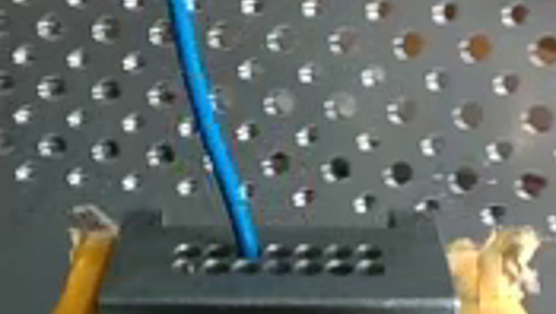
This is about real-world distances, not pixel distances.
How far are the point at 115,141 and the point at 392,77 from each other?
0.096 metres

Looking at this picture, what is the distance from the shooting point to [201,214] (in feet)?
1.045

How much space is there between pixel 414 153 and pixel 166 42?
3.49 inches

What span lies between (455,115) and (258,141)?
0.063 metres

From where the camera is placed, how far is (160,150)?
323mm

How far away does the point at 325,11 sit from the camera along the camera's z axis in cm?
29.9

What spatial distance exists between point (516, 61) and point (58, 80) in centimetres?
15.2

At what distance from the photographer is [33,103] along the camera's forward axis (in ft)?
1.074

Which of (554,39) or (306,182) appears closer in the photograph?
(554,39)

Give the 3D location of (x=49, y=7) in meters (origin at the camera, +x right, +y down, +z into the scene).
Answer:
(-0.076, -0.050, 0.321)

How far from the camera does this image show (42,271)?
1.103ft

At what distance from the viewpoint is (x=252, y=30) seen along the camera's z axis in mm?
305

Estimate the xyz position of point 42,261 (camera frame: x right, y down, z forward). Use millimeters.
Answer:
(-83, 37, 336)

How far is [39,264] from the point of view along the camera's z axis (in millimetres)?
336

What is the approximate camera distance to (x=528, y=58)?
0.285 metres
